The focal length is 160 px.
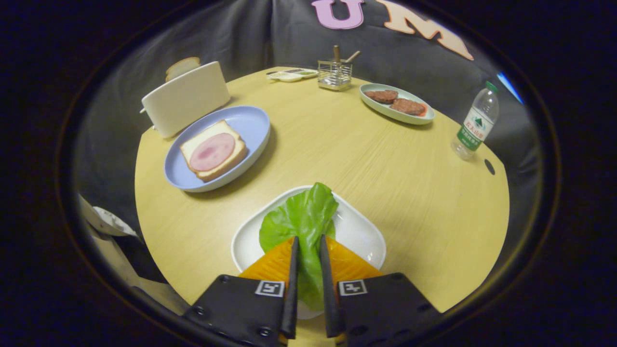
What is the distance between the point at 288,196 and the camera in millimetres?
193

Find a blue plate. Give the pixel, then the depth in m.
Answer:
(250,123), 0.271 m

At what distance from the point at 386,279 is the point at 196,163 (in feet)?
0.932

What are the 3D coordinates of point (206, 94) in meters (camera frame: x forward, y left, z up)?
(0.271, 0.268, 0.246)

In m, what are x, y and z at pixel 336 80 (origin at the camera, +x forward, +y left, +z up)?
(0.341, -0.062, 0.305)

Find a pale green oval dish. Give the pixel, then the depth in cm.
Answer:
(398,113), 25.8 cm

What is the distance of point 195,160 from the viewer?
20.7 centimetres

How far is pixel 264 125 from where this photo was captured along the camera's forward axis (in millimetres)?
256

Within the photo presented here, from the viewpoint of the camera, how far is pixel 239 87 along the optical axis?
46.2cm

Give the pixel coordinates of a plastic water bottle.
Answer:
[475,123]

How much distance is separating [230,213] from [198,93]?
344 millimetres

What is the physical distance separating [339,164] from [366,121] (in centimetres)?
14.5

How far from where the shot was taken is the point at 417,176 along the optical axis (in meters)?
0.209

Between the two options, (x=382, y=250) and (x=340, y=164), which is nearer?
(x=382, y=250)

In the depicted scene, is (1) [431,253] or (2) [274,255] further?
(1) [431,253]

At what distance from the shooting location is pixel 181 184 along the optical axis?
0.643 ft

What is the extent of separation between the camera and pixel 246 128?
0.879 ft

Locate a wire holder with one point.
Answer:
(334, 74)

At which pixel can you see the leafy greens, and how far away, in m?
[301, 220], 0.148 m

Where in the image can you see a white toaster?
(186, 99)

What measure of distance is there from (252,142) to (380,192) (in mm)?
217

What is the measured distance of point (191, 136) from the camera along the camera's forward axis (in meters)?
0.255

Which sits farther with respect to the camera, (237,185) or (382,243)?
(237,185)
